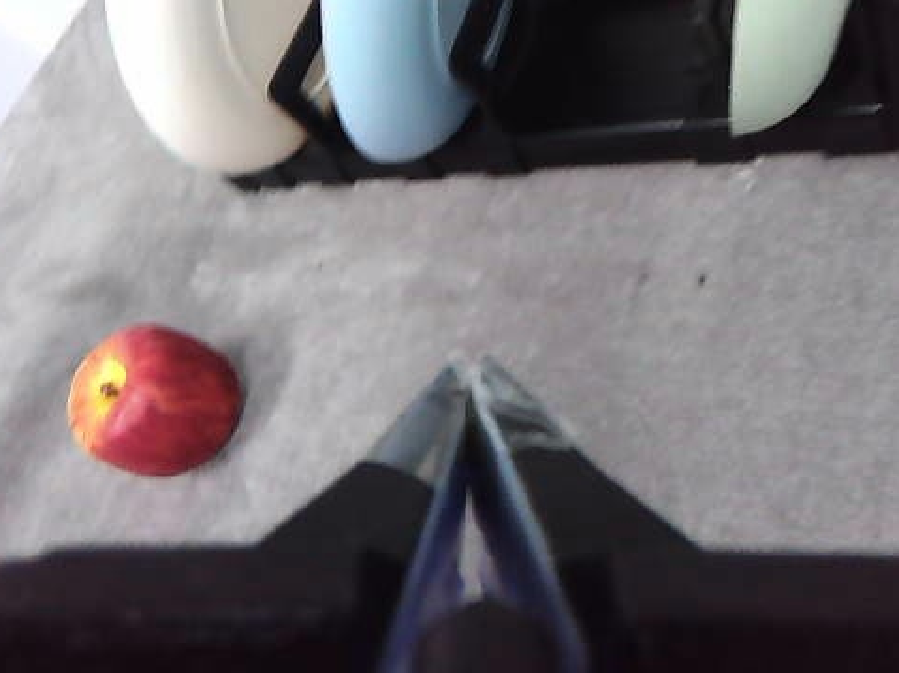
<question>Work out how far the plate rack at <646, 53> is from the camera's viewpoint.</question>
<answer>Roughly 0.407 m.</answer>
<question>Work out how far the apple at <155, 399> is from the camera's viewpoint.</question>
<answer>Roughly 0.389 m.</answer>
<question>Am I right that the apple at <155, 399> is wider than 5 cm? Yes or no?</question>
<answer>Yes.</answer>
